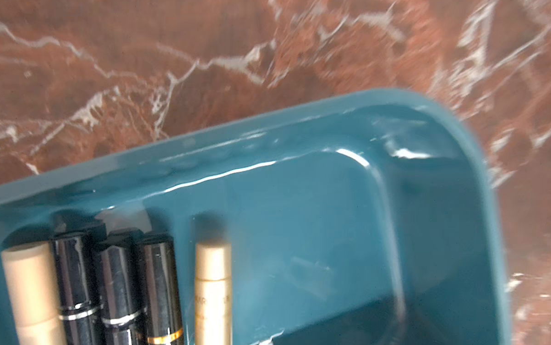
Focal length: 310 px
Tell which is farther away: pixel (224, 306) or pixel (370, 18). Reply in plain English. I'd go with pixel (370, 18).
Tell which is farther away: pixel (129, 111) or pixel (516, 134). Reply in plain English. I'd go with pixel (516, 134).
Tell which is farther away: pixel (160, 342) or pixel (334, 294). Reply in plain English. I'd go with pixel (334, 294).
